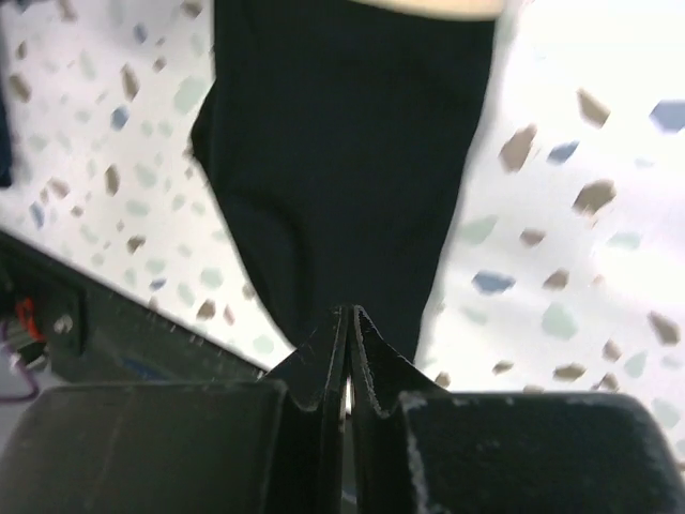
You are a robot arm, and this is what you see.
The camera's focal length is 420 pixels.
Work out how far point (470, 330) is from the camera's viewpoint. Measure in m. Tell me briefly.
Point (470, 330) is at a depth of 0.23m.

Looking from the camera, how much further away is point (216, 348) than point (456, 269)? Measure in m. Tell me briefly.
Compared with point (456, 269), point (216, 348) is farther from the lens by 0.09m.

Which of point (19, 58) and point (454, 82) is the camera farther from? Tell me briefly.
Between point (19, 58) and point (454, 82), the object deeper in the scene is point (19, 58).

